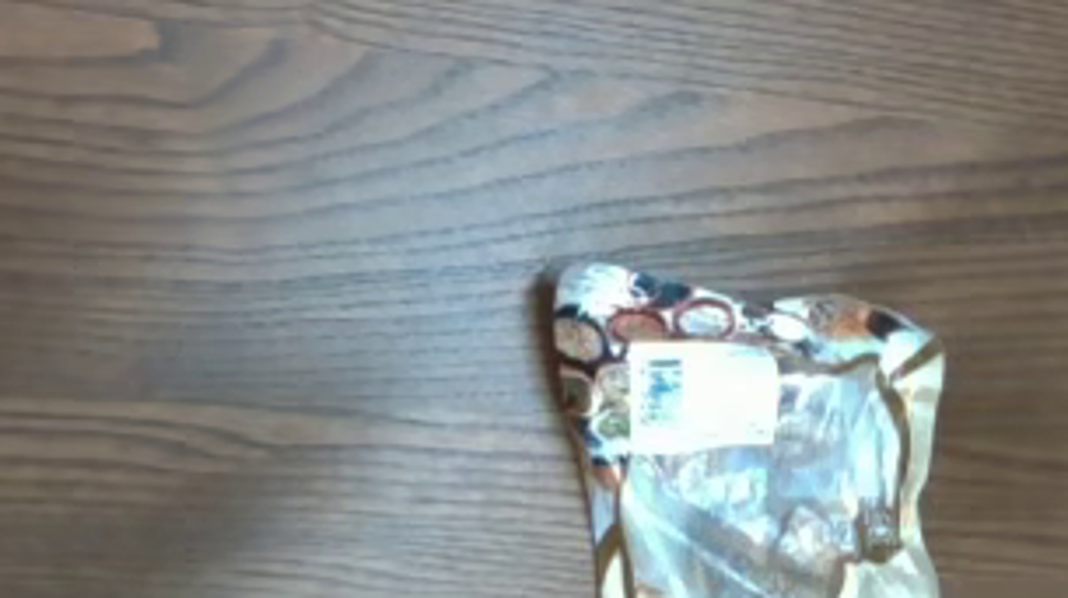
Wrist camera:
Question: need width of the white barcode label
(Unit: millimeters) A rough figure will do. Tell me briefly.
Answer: Roughly 38 millimetres.

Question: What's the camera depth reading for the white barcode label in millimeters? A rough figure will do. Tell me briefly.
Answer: 408 millimetres or so.

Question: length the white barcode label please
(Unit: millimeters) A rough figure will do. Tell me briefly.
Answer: Somewhere around 55 millimetres.

